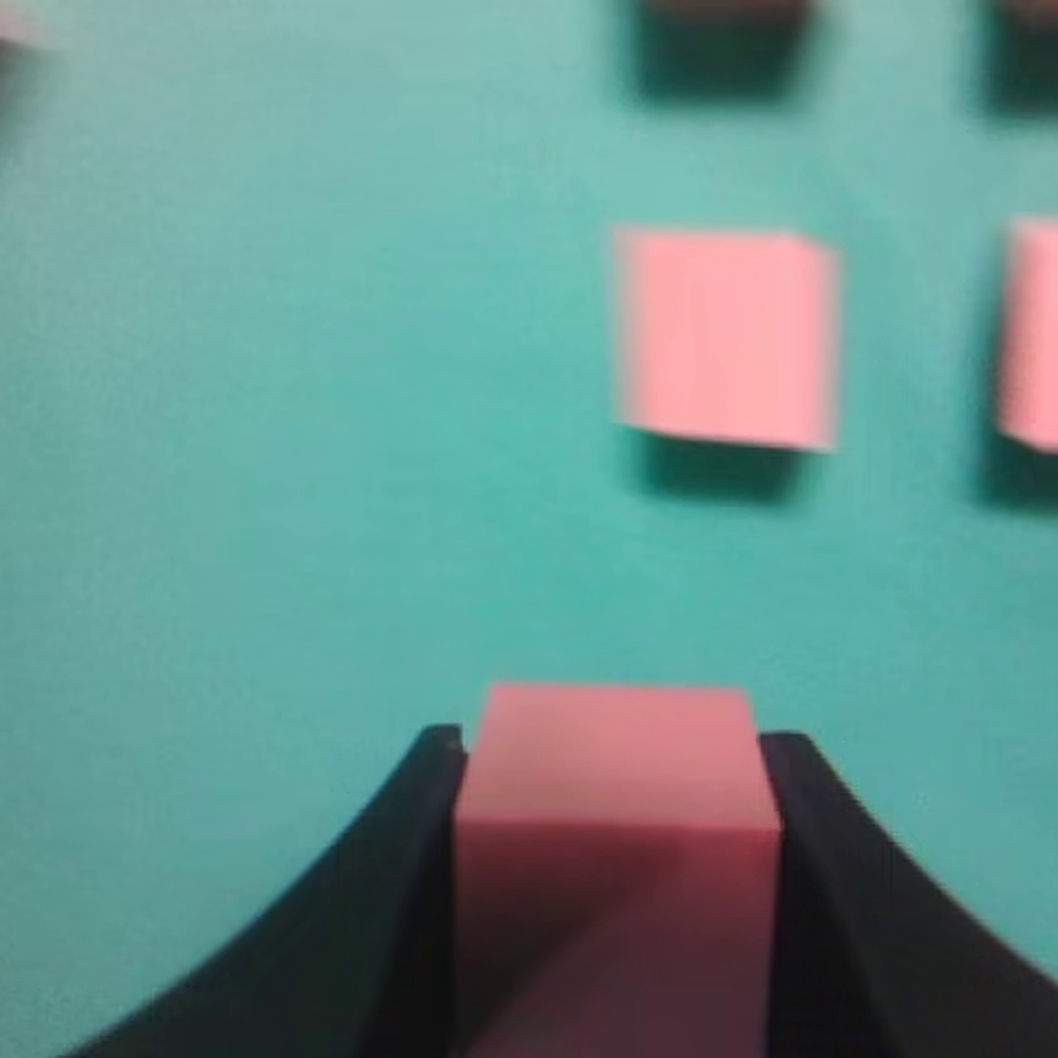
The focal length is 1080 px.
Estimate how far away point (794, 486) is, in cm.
19.8
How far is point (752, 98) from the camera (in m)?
0.18
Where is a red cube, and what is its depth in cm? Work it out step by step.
Pixel: (613, 849)
Endpoints: (455, 871), (776, 871)
Size in the image = 776 − 455 = 321 px
Real size ≈ 2.9 cm
Depth = focal length × real size ÷ size in the image = 1080 × 2.9 ÷ 321 = 9.8 cm
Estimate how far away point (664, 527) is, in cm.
20.6
